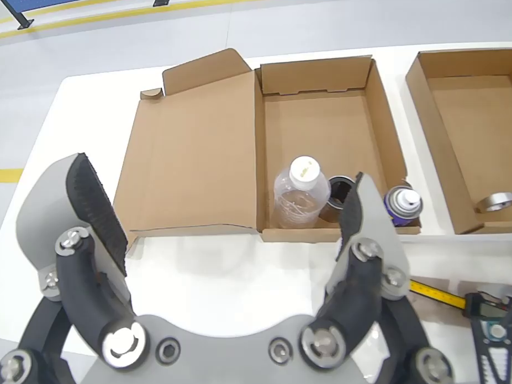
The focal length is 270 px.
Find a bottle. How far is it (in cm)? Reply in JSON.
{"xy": [302, 189], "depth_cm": 28.1}
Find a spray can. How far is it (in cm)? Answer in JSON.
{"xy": [403, 201], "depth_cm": 31.5}
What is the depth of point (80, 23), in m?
2.307
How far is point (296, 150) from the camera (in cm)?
48.6
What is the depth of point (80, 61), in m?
2.024
